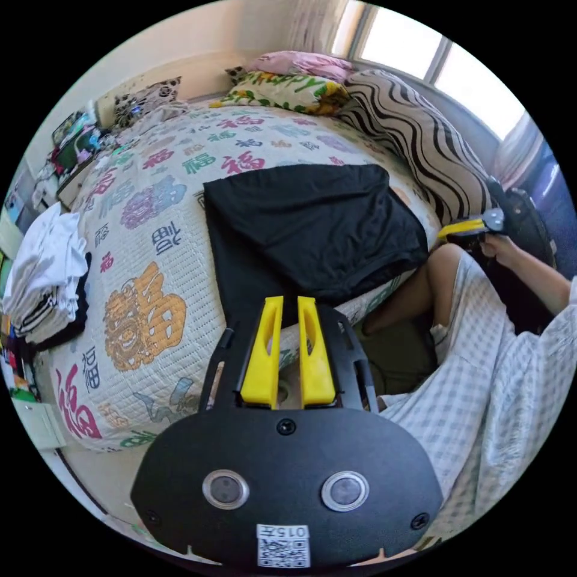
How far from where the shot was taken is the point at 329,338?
8.5cm

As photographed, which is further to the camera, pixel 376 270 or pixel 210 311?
pixel 376 270

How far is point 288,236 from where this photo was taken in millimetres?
251

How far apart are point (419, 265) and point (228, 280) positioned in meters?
0.41

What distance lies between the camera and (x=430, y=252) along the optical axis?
35.7cm

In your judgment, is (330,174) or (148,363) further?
(330,174)

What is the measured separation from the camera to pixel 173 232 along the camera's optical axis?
24.2 cm

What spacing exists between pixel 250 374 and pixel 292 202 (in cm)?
28.6

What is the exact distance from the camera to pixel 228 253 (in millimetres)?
234

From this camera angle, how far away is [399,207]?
332 millimetres

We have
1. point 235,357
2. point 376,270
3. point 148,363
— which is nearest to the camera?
point 235,357

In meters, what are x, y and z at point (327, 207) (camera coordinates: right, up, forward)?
(0.071, 0.163, 0.291)

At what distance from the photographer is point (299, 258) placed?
0.24 metres

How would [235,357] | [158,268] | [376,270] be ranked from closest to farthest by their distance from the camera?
[235,357], [158,268], [376,270]

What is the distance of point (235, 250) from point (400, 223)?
0.35 m

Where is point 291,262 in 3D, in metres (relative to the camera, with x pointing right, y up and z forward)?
(0.003, 0.044, 0.237)

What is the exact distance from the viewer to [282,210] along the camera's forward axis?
0.880 feet

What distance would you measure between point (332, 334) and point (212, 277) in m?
0.20

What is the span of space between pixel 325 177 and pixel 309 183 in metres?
0.05

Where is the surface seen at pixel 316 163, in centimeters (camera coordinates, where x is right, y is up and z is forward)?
(6.8, 33.3, 35.4)

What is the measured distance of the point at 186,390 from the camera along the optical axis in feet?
0.59

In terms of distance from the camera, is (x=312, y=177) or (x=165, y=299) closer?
(x=165, y=299)

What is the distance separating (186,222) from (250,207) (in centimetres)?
12.0
